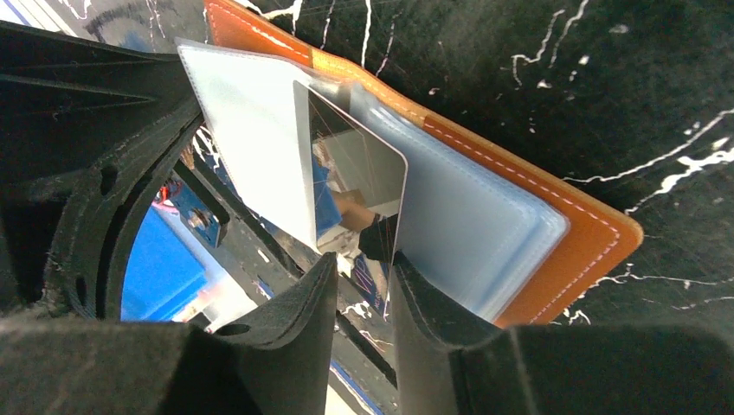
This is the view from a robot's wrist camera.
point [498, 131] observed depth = 9.6 centimetres.
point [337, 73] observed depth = 11.5 centimetres.
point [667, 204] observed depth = 8.0 centimetres.
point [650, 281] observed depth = 9.3 centimetres.
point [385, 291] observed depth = 17.1 centimetres.
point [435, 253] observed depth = 12.5 centimetres.
